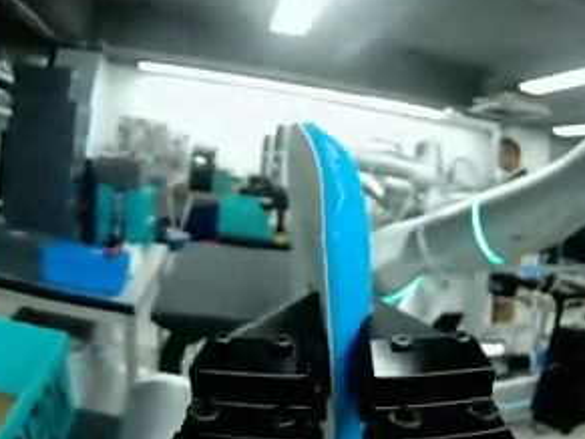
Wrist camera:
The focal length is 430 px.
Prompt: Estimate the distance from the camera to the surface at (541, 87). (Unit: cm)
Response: 372 cm.

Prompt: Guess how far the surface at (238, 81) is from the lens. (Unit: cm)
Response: 498 cm.

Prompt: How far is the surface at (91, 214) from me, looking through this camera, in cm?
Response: 176 cm.

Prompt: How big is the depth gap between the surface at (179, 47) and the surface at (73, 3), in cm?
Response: 77 cm.

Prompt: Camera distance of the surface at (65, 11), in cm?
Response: 371 cm.

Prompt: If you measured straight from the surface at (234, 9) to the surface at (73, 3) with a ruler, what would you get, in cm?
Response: 188 cm.

